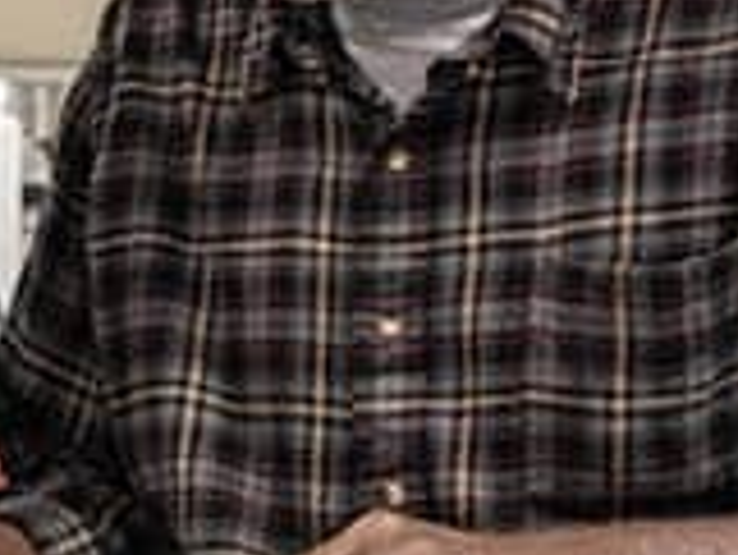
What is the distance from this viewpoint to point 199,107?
2033 millimetres

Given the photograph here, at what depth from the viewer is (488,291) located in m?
1.96

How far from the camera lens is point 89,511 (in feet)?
6.56

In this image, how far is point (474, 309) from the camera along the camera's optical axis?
1.96m

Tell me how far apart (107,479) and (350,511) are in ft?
0.49

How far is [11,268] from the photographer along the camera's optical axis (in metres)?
2.88

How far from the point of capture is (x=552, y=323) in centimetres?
195

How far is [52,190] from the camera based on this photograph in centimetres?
208

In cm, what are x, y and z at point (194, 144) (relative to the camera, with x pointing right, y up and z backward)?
(-9, 7, -203)

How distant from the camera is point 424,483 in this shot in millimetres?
1953

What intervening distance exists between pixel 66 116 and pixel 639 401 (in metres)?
0.37

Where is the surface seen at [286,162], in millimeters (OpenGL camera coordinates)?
(-44, 61, -2007)

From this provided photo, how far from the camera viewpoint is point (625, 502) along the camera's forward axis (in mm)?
1947

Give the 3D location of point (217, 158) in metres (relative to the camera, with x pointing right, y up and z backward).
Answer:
(-0.08, 0.06, -2.02)
